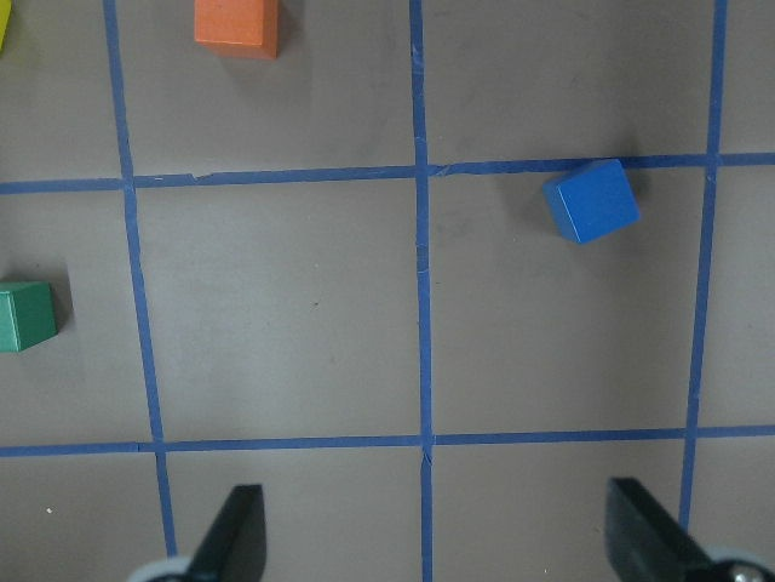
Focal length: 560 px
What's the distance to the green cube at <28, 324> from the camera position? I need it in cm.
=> Roughly 46.0 cm
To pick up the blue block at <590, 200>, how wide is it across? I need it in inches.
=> Roughly 2.4 in
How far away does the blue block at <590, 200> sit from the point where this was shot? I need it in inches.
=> Roughly 16.4 in
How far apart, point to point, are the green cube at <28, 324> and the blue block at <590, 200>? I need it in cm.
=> Roughly 45.6 cm
